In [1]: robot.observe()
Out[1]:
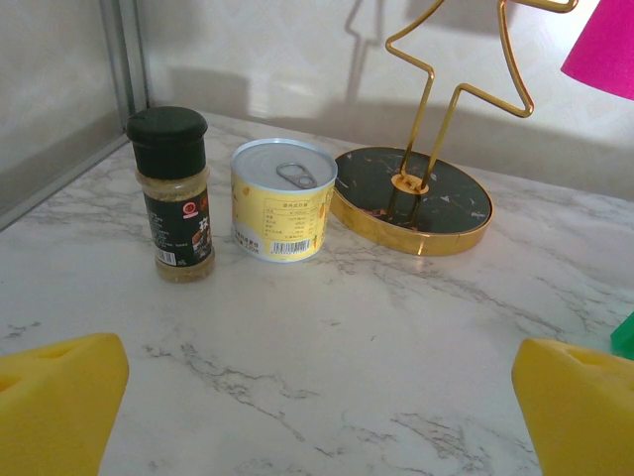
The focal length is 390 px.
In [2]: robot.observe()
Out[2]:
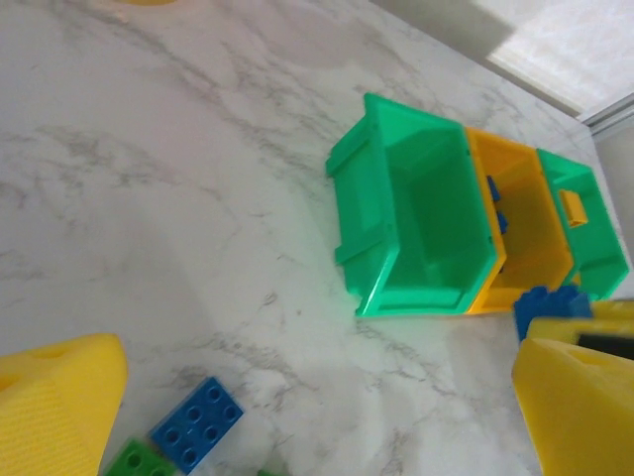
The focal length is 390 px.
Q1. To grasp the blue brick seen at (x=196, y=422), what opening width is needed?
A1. Maybe 3.2cm.

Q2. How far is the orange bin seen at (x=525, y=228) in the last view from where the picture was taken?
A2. Close to 43.5cm.

